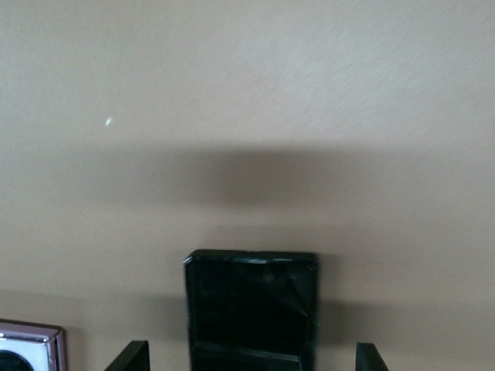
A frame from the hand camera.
The arm's lateral step to align the jaws with the small square lilac-white phone is 137 millimeters left.
The vertical component of the small square lilac-white phone's offset from the gripper axis, in the wrist image, is 26 millimeters down.
The depth at the small square lilac-white phone is 200 millimeters.
